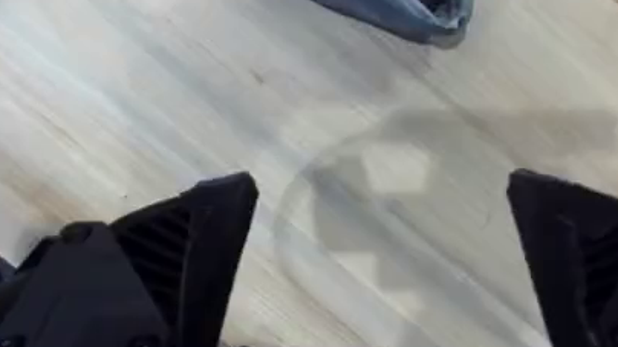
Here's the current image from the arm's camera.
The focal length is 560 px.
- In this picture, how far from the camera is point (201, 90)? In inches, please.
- 17.1 in
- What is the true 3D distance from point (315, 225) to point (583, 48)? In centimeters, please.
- 24.0 cm
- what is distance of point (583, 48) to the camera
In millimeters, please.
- 386 mm
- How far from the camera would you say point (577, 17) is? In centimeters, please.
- 38.4 cm
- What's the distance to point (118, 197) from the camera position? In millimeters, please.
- 455 mm
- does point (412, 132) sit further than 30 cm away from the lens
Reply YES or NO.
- YES
